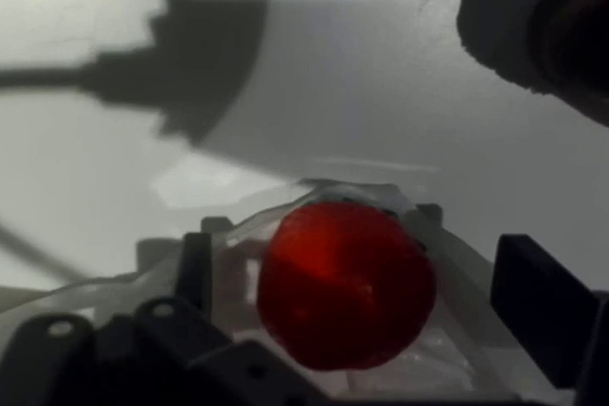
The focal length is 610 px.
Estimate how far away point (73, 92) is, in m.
0.166
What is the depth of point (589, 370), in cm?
9.3
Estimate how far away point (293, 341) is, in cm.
16.2
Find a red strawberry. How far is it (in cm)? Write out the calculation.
Location: (345, 295)
Opposite edges: (258, 286), (435, 286)
Apparent span = 435 - 258 = 177 px
Real span ≈ 4.7 cm
Depth = focal length · real span / apparent span = 610 · 4.7 / 177 = 16.2 cm
